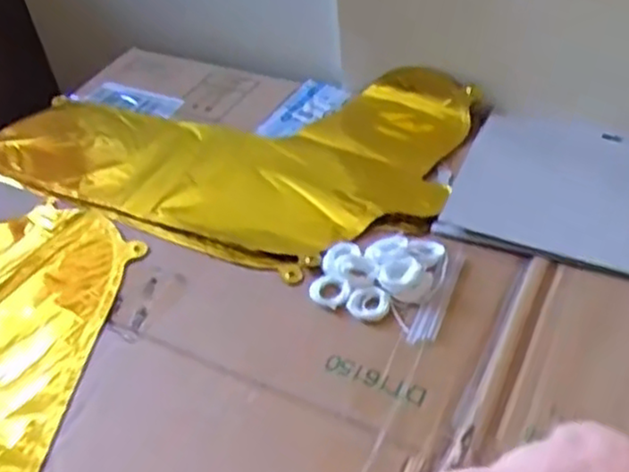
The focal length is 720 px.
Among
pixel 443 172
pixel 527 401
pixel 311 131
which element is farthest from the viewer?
pixel 311 131

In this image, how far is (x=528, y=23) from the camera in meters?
0.666

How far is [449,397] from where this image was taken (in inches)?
16.58

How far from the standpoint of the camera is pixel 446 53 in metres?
0.659

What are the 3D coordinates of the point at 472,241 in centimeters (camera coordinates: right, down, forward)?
(11.4, 0.4, 51.9)

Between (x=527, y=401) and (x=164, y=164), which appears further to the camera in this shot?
(x=164, y=164)

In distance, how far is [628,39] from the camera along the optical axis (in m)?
0.676

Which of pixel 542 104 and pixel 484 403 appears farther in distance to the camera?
pixel 542 104

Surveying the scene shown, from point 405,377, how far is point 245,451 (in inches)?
4.16

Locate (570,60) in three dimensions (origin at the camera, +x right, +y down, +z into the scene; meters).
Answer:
(0.240, -0.164, 0.680)

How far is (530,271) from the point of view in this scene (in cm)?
49.5

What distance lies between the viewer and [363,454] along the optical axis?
0.396 m

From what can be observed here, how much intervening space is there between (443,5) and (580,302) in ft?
1.012

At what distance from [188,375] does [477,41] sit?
411mm

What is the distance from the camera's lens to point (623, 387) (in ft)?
1.359

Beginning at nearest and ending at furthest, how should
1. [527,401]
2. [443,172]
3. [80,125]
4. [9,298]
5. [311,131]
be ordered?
1. [527,401]
2. [9,298]
3. [443,172]
4. [311,131]
5. [80,125]

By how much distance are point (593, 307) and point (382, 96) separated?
300 millimetres

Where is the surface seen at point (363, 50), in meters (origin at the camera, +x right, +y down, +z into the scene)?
(0.044, -0.169, 0.657)

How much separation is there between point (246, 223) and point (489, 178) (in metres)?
0.209

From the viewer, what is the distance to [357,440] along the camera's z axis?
405 millimetres

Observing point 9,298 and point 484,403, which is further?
point 9,298

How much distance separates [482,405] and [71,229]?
1.091ft

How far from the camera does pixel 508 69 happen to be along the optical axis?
67.4 centimetres
